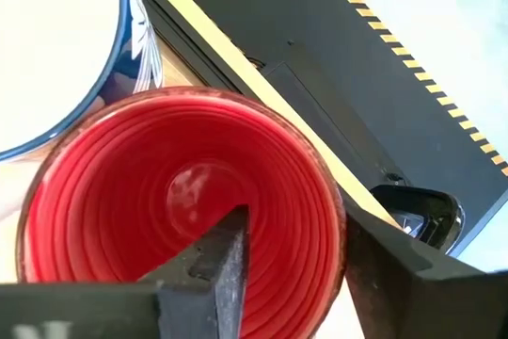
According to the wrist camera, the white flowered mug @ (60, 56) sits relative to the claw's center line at 6 cm up.
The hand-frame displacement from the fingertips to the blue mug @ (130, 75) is 5 cm to the left, 5 cm up and 1 cm back.
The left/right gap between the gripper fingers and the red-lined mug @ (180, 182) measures 5 cm to the left.
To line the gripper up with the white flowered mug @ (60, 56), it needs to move 6 cm to the left.
